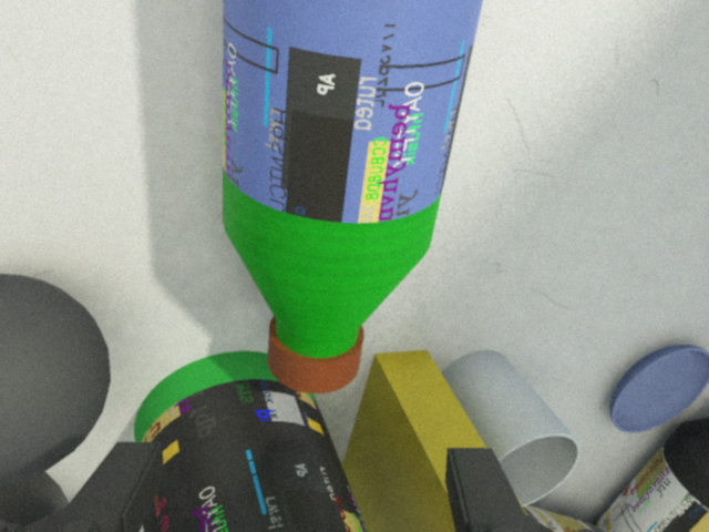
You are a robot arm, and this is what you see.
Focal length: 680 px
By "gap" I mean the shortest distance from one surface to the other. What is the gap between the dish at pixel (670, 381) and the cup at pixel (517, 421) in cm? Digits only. 6.4
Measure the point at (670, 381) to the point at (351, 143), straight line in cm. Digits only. 28.2
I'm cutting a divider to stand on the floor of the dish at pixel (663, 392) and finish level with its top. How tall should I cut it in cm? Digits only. 0.7
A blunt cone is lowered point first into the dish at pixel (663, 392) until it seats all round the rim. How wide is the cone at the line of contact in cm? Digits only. 5.6
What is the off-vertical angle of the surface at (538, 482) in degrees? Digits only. 3
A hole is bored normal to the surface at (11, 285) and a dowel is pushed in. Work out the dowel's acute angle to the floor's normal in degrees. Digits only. 79
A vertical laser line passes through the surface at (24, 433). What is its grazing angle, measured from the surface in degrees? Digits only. 68
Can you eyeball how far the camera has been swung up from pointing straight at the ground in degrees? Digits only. 41
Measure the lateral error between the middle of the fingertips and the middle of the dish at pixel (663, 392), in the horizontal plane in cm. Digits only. 24.2
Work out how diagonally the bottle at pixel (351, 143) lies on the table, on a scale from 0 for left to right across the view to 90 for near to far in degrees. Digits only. 83
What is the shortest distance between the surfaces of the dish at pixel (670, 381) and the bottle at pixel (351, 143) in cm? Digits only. 17.0
